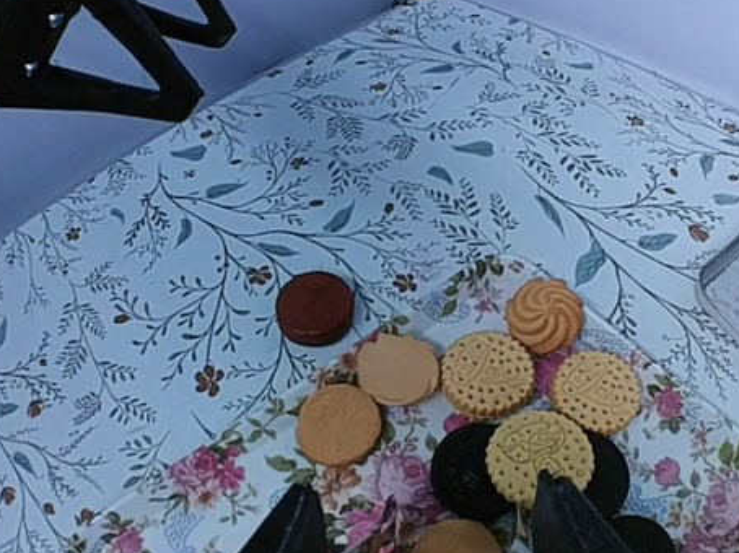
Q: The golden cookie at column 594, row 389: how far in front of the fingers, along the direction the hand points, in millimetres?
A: The golden cookie at column 594, row 389 lies ahead of the gripper tips, along the gripper axis, by 135 millimetres.
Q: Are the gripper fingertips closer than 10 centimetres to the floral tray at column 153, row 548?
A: no
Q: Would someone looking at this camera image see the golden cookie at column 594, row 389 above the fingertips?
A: Yes.
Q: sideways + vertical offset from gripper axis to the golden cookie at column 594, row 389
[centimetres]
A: The sideways and vertical offset from the gripper's axis to the golden cookie at column 594, row 389 is 8.5 centimetres to the right and 9.9 centimetres down.
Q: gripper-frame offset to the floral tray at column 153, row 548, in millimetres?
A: Measured from the fingertips in the gripper's own frame, the floral tray at column 153, row 548 lies 129 millimetres to the left, 145 millimetres down and 63 millimetres forward.
